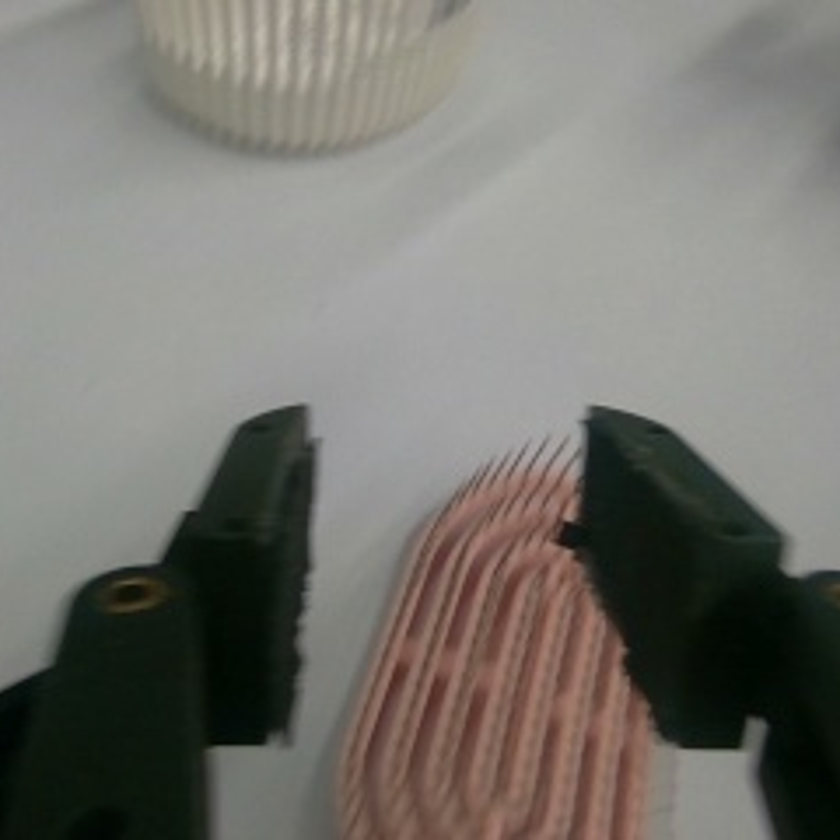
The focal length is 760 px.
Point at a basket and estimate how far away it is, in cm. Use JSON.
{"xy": [295, 68], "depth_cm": 26.6}
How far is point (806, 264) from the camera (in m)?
0.31
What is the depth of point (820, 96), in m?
0.39
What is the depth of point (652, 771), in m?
0.19
